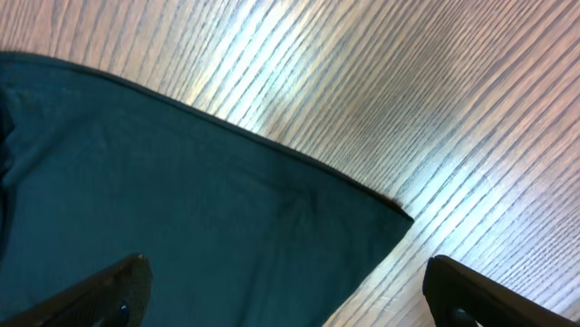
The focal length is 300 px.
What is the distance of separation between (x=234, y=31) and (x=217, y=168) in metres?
0.103

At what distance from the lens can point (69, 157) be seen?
24.7cm

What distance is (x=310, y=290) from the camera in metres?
0.258

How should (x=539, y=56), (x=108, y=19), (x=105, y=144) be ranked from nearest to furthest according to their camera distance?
(x=539, y=56) → (x=108, y=19) → (x=105, y=144)

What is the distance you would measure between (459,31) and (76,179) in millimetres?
317

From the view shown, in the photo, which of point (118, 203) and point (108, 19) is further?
point (118, 203)

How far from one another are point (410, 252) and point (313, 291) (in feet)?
0.294

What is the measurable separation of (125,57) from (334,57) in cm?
15.4

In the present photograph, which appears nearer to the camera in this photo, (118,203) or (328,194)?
(328,194)

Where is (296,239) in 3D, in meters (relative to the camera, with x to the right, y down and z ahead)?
(0.008, 0.064, 0.245)

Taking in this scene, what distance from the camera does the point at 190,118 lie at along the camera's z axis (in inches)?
8.89

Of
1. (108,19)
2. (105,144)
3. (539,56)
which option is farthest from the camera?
(105,144)

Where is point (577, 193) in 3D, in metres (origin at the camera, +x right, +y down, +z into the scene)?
(0.209, 0.023, 0.210)

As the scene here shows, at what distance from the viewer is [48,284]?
0.955 ft

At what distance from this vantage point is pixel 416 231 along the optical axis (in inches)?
9.11

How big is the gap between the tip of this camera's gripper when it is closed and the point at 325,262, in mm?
165

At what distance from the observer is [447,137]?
0.685 feet

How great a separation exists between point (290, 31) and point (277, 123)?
0.064 m

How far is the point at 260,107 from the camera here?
0.713 ft

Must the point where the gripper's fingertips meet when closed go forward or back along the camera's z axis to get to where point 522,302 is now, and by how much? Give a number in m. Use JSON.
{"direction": "back", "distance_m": 0.032}

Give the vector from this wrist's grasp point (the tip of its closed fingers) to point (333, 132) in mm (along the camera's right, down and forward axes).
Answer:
(34, -57, 122)

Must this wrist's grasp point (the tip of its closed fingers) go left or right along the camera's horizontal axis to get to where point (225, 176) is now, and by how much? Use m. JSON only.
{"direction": "left", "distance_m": 0.050}

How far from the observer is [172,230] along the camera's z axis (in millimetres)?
256

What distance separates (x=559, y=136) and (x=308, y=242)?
19.4 centimetres

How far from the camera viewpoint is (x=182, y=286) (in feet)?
0.896

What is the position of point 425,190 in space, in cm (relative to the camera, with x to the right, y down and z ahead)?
(10.4, 2.1, 22.1)

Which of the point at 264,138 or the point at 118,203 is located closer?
the point at 264,138
